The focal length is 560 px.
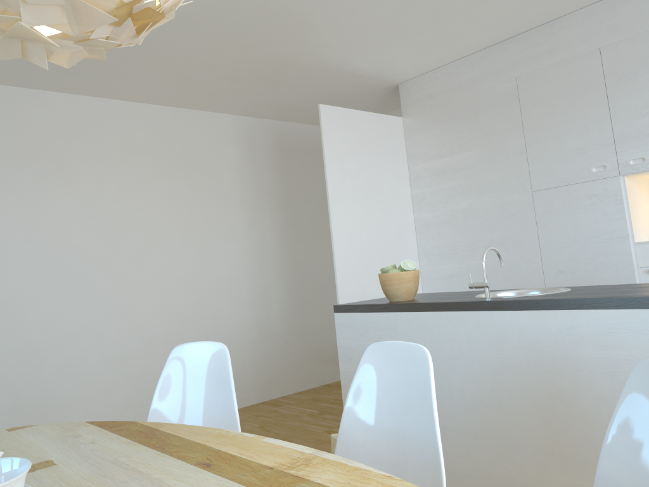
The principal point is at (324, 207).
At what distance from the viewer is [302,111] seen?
18.1ft

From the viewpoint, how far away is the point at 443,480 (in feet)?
4.71

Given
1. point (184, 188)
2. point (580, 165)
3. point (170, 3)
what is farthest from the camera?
point (184, 188)

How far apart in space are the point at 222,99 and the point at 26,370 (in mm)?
2594

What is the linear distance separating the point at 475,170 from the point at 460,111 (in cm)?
49

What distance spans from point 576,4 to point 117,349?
162 inches

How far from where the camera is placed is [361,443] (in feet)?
5.55

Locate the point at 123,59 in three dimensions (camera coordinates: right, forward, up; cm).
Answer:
(-139, 386, 102)

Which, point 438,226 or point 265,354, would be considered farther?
point 265,354

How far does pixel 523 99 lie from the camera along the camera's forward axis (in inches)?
160

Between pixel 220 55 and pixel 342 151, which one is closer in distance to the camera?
pixel 220 55

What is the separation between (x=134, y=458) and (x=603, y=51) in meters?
3.61

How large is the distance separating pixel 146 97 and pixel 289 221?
183 centimetres

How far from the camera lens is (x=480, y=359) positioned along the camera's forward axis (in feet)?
7.43

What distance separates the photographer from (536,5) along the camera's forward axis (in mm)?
3638

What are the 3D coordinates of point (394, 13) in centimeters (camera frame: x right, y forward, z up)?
(44, 356, 123)

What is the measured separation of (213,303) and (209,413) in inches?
113

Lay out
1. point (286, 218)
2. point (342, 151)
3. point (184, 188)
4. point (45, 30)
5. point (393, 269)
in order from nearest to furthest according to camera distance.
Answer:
point (45, 30) < point (393, 269) < point (342, 151) < point (184, 188) < point (286, 218)

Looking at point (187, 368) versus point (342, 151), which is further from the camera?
point (342, 151)

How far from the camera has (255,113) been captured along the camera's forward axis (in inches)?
213

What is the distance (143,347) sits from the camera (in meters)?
4.49

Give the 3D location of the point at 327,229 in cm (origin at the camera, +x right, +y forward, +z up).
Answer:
(4, 598, -23)

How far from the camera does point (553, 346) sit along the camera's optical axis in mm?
2036
